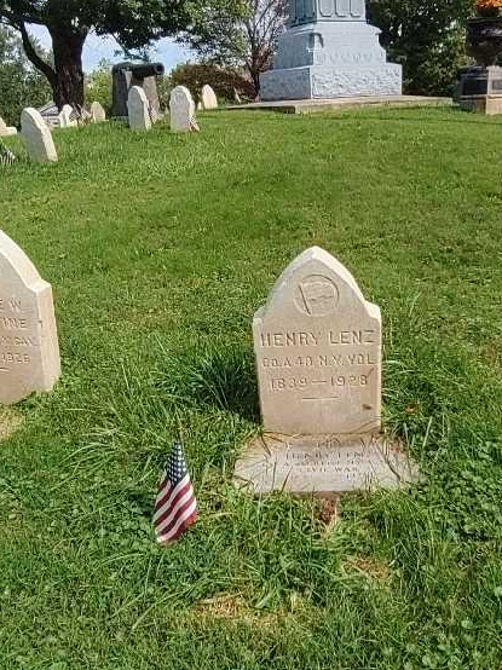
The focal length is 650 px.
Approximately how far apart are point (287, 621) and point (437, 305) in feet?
9.83

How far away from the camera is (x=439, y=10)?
104 feet

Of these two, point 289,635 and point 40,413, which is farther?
point 40,413

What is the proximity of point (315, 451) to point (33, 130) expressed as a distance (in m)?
9.25

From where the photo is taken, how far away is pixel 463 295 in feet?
16.4

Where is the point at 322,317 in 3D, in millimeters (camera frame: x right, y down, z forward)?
(379, -92, 3360)

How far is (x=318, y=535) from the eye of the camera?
2896mm

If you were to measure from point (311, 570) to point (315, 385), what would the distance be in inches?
42.6

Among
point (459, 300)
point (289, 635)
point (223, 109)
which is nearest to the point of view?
point (289, 635)

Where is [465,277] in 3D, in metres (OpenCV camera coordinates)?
(1.84, -0.49, 5.37)

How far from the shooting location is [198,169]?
9480 millimetres

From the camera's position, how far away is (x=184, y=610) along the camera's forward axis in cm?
262

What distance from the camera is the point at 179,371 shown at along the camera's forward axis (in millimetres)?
4061

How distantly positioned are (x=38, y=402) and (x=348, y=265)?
2.92 m

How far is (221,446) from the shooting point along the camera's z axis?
11.4 ft

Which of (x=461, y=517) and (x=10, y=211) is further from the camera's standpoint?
(x=10, y=211)

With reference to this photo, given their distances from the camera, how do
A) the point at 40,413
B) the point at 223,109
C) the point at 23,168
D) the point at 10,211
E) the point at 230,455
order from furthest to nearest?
1. the point at 223,109
2. the point at 23,168
3. the point at 10,211
4. the point at 40,413
5. the point at 230,455

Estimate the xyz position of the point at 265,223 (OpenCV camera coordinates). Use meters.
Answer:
(0.17, -1.19, 6.91)

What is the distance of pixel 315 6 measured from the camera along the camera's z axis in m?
16.0

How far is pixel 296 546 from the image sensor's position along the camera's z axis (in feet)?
9.29

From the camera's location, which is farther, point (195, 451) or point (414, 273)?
point (414, 273)

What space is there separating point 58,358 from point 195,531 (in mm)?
1958

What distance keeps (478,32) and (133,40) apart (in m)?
11.1
